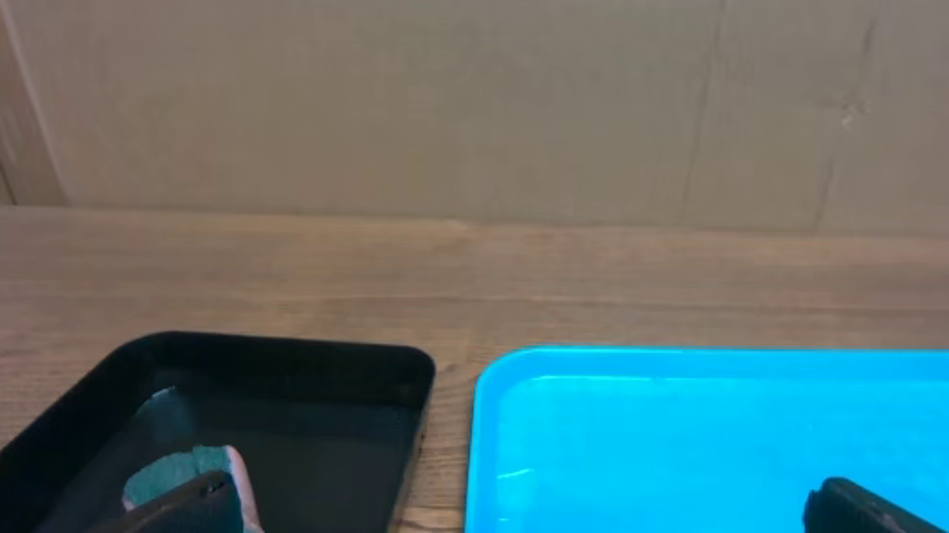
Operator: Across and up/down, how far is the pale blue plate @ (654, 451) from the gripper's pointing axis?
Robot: The gripper should go 7.4 centimetres to the right and 15.4 centimetres down.
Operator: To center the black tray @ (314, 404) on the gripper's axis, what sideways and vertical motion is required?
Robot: In the gripper's frame, pointing the fingers straight at the black tray @ (314, 404) calls for a shift of 12.8 centimetres to the left and 14.2 centimetres down.
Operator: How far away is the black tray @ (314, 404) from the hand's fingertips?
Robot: roughly 29.1 centimetres
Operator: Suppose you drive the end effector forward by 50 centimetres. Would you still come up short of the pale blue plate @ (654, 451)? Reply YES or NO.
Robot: NO
